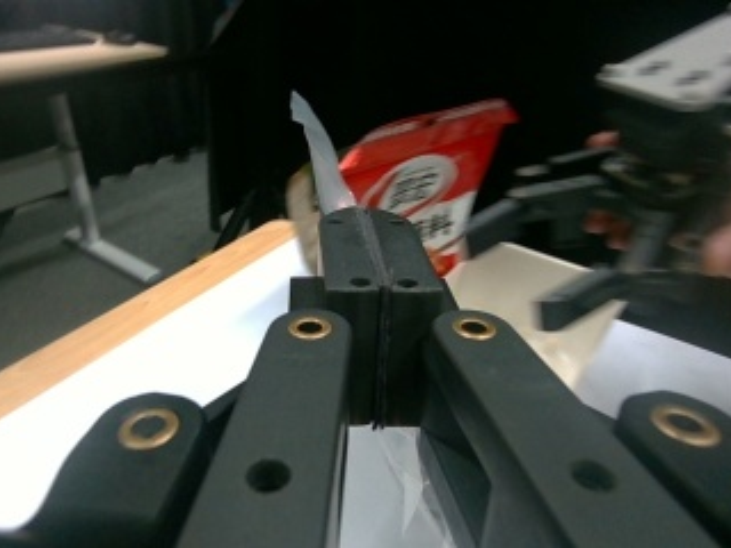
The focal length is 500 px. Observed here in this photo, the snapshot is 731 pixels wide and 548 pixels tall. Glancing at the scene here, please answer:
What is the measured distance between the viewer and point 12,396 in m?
0.391

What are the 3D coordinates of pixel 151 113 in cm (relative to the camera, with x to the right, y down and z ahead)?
(-105.2, -79.4, 234.9)

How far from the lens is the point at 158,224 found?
1964 millimetres

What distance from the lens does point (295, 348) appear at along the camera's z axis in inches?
2.83

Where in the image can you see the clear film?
(309, 135)

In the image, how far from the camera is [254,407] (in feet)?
0.196

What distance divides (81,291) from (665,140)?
1.728 meters

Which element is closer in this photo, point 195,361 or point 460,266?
point 195,361

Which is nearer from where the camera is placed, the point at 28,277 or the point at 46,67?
the point at 46,67

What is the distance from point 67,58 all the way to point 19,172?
592 millimetres

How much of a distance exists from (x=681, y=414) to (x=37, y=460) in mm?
395

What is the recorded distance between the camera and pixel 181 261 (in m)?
1.743

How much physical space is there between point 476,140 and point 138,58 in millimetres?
1104

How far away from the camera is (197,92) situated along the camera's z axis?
2526 millimetres

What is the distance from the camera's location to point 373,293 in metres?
0.087

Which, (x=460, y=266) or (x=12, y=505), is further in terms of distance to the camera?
(x=460, y=266)

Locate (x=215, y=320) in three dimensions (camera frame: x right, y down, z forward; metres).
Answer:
(-0.148, 0.046, 0.478)

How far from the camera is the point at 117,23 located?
6.491 ft
